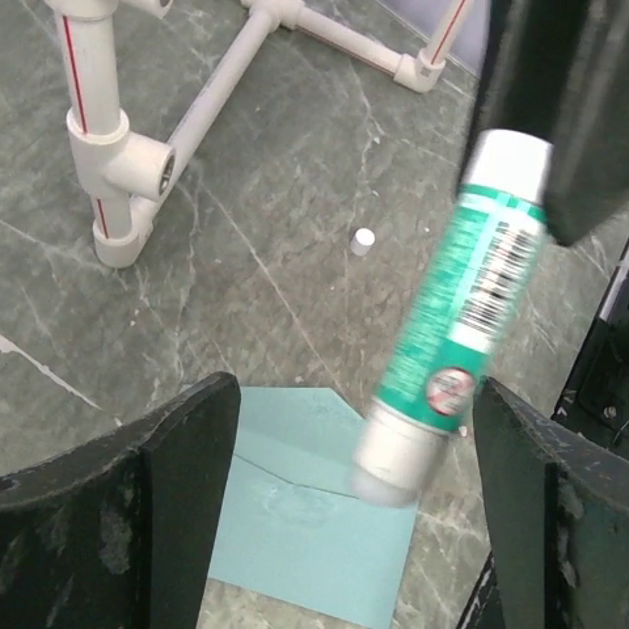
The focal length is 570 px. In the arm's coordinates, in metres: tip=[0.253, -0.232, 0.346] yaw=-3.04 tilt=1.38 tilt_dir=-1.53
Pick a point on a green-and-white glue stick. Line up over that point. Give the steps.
Green-and-white glue stick: pixel (478, 274)
Spot straight below the gripper: (355, 384)
Gap right in the picture ≈ 0.008 m
Gap up in the picture ≈ 0.004 m
Picture right, in the arm's axes = (cos(yaw), sin(yaw)) = (cos(-3.04), sin(-3.04)) = (-0.995, -0.101)
Picture up, in the arm's axes = (-sin(yaw), cos(yaw)) = (0.101, -0.995)
Move = gap right × picture right + gap up × picture up = 0.008 × (-0.995, -0.101) + 0.004 × (0.101, -0.995) = (-0.008, -0.005) m
Goal = tip + move = (0.253, -0.232) + (-0.008, -0.005) = (0.245, -0.237) m
Length of the move = √((-0.008)² + (-0.005)²) = 0.009 m
Lined up to begin with (within 0.02 m)? 0.009 < 0.02, so yes
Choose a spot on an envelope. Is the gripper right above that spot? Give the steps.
Envelope: pixel (312, 547)
Spot straight below the gripper: (355, 384)
Gap right in the picture ≈ 0.064 m (measured parallel to the ground, though from here the point appears left of the landing spot)
Gap up in the picture ≈ -0.007 m
Picture right, in the arm's axes = (cos(yaw), sin(yaw)) = (cos(-3.04), sin(-3.04)) = (-0.995, -0.101)
Picture up, in the arm's axes = (-sin(yaw), cos(yaw)) = (0.101, -0.995)
Move = gap right × picture right + gap up × picture up = 0.064 × (-0.995, -0.101) + (-0.007) × (0.101, -0.995) = (-0.064, 0.001) m
Goal = tip + move = (0.253, -0.232) + (-0.064, 0.001) = (0.189, -0.231) m
Length of the move = √((-0.064)² + 0.001²) = 0.064 m
Lined up (within 0.02 m)? 0.064 ≥ 0.02, so no
